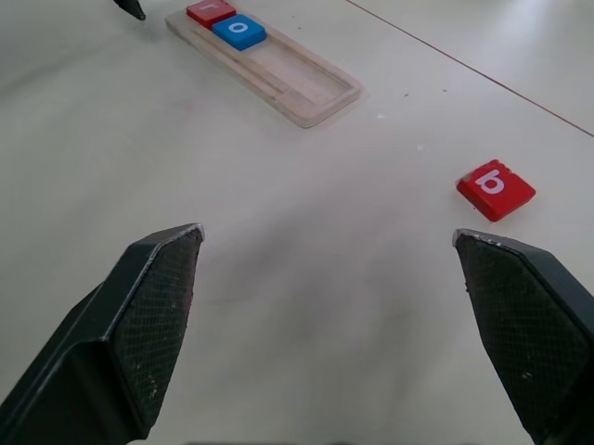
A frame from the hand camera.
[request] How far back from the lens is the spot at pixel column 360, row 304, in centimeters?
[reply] 16.6
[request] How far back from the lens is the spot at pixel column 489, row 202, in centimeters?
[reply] 19.4
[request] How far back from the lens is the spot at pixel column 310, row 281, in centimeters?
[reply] 17.3
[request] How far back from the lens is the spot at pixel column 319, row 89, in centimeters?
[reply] 26.3
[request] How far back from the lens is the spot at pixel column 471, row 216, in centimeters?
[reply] 19.9
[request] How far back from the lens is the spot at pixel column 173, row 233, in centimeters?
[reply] 8.8
